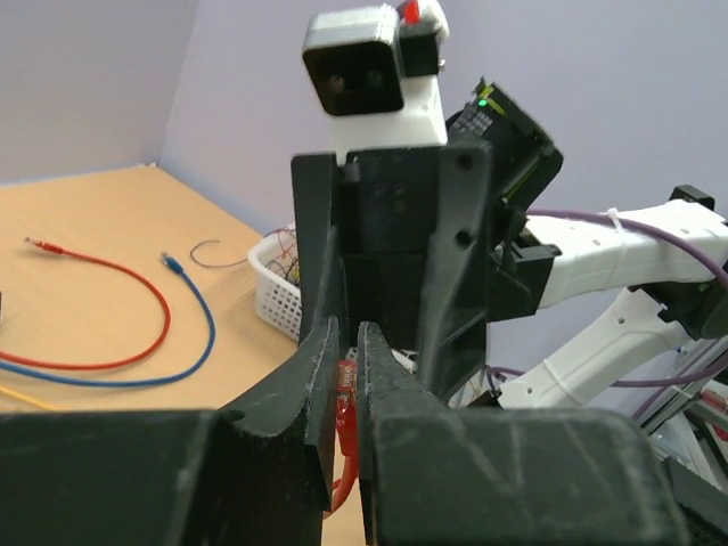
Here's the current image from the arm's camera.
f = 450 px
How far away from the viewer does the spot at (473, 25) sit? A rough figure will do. About 66 centimetres.
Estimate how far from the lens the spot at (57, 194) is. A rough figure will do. About 70 centimetres.
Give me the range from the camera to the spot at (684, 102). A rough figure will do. About 61 centimetres.
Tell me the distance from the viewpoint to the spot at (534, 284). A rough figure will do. About 33 centimetres.
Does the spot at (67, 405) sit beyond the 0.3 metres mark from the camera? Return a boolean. True
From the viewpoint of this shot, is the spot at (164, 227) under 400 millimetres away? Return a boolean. False
